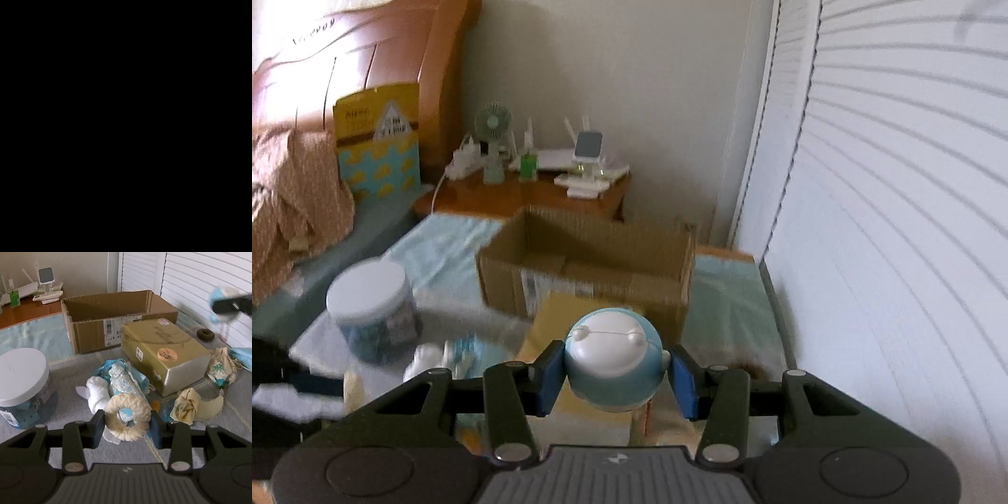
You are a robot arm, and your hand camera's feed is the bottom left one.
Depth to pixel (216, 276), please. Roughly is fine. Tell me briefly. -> Somewhere near 14 in.
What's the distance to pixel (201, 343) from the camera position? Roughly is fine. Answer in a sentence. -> Its depth is about 14 in.
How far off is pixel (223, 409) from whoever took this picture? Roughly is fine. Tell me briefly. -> Close to 10 in.
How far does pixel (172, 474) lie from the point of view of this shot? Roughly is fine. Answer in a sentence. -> It's 2 in away.
